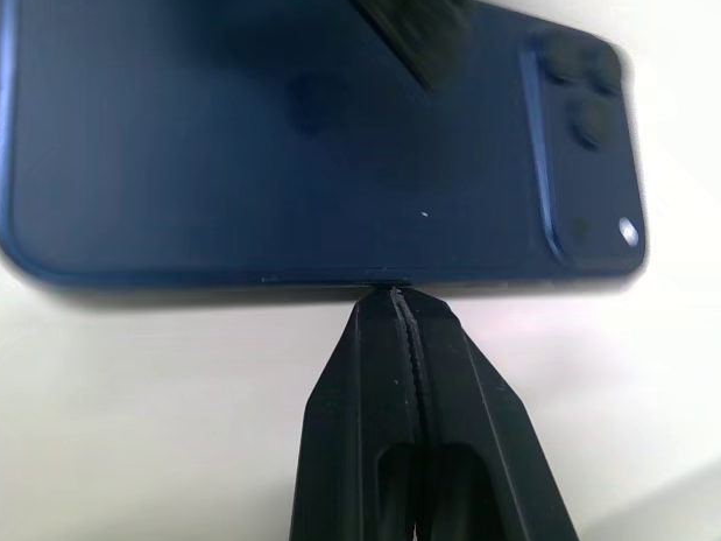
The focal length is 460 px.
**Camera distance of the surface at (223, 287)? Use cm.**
Approximately 8.7 cm.

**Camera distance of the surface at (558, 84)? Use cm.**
It's 13.0 cm away.

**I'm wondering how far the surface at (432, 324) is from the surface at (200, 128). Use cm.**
5.6 cm

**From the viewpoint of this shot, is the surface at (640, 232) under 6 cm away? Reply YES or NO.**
NO

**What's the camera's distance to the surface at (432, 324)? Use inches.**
Looks like 2.9 in.

